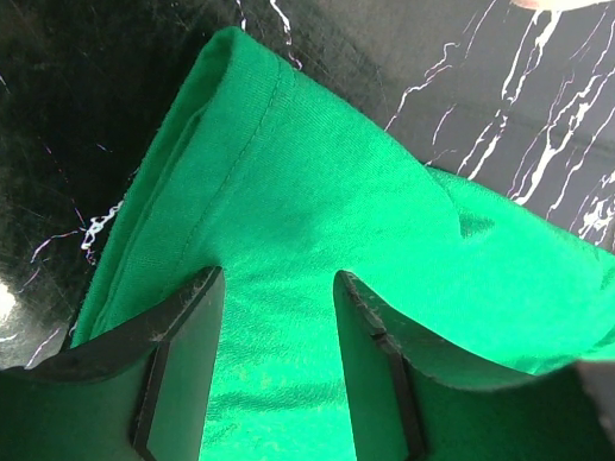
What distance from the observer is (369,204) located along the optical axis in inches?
6.40

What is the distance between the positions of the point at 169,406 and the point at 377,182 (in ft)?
0.33

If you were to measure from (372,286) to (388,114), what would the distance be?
0.07 m

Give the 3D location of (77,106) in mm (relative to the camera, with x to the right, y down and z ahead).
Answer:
(-54, -30, 106)

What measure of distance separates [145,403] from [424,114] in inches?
5.60

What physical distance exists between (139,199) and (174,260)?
2.1 cm

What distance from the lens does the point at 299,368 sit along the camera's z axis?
0.637ft

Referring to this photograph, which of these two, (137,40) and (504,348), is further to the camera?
(504,348)

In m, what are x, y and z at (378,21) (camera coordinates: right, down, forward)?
(0.022, -0.066, 0.145)

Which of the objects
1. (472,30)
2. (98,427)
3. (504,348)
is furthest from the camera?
(504,348)

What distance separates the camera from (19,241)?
0.367ft

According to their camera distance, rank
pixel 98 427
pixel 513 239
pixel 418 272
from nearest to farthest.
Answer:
pixel 98 427, pixel 418 272, pixel 513 239

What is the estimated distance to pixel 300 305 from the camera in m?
0.18

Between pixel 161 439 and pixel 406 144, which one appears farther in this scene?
pixel 406 144

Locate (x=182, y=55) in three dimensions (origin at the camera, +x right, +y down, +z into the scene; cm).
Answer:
(-3.2, -4.5, 11.5)

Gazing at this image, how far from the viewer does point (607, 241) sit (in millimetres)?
346

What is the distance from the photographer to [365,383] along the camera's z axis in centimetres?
10.1

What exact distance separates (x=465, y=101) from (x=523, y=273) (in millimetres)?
126

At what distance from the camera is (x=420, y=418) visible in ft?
0.21

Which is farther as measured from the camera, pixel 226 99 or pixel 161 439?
pixel 226 99

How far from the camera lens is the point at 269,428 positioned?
0.662ft

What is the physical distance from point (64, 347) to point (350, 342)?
8.3 centimetres

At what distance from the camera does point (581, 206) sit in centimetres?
29.3
